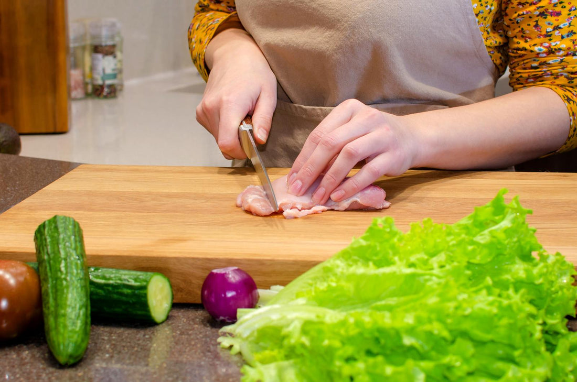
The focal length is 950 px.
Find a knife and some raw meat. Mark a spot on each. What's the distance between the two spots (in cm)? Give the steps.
Knife: pixel (255, 159), depth ~ 109.6 cm
Raw meat: pixel (305, 202), depth ~ 102.8 cm
Difference across the image ~ 7.4 cm
Depth difference = 109.6 - 102.8 = 6.8 cm
Straight-line distance = sqrt(difference across the image**2 + depth difference**2) = sqrt(7.4**2 + 6.8**2) = 10.0 cm
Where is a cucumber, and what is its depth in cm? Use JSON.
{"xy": [64, 288], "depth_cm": 77.2}
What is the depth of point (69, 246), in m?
0.807
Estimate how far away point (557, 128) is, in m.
1.164
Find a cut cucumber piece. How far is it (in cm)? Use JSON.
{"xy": [128, 294], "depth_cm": 81.3}
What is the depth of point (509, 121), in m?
1.146
